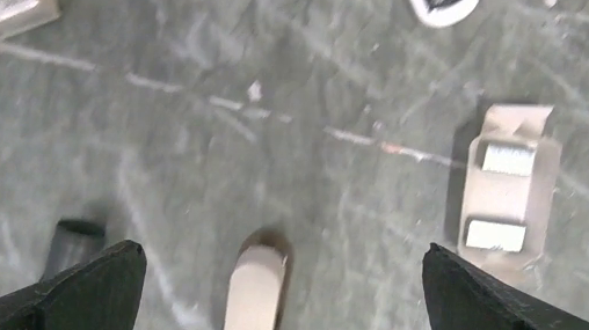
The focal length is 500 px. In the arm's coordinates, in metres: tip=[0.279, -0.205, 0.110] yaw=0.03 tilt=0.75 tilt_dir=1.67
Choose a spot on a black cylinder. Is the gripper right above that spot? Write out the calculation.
Black cylinder: at (75, 243)
Where the gripper would land: (303, 201)
Offset right in the image: about -0.105 m
Offset up in the image: about -0.018 m
Image right, in the arm's axes = (cos(yaw), sin(yaw)) = (cos(0.03), sin(0.03)) = (1.000, 0.030)
Image up, in the arm's axes = (-sin(yaw), cos(yaw)) = (-0.030, 1.000)
Move = offset right * image right + offset up * image up = -0.105 * (1.000, 0.030) + (-0.018) * (-0.030, 1.000) = (-0.104, -0.021) m
Target = tip + move = (0.279, -0.205) + (-0.104, -0.021) = (0.175, -0.226) m
Length of the move = sqrt((-0.104)^2 + (-0.021)^2) = 0.106 m
Lined up (within 0.02 m)? 0.106 >= 0.02, so no
